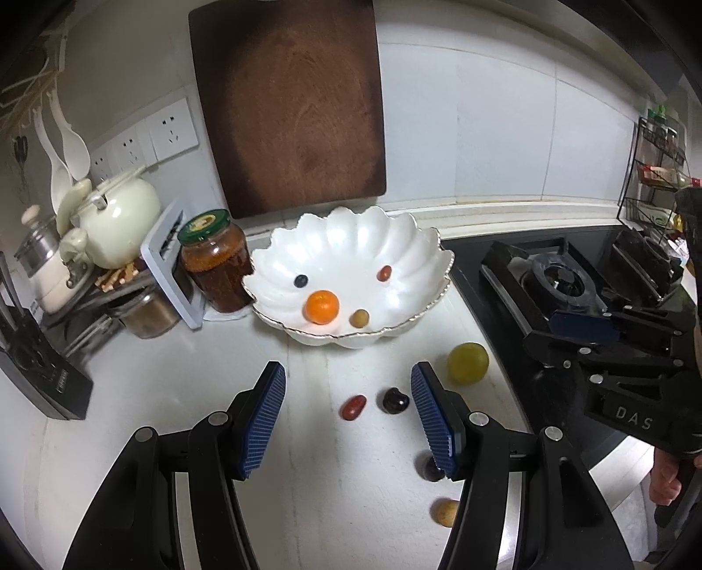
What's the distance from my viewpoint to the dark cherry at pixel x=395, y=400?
25.5cm
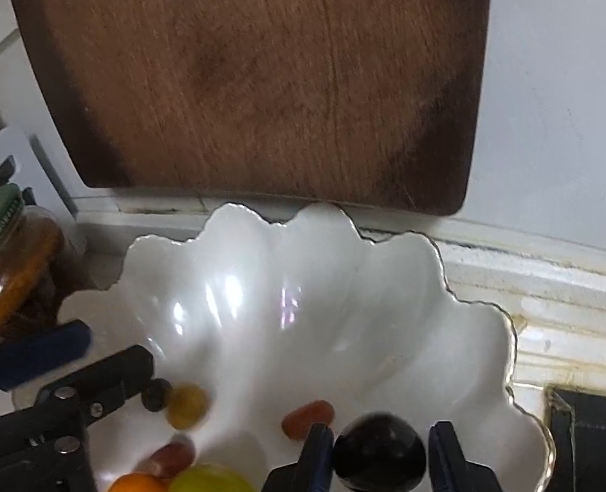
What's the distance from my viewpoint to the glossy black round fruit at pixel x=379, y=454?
9.7cm
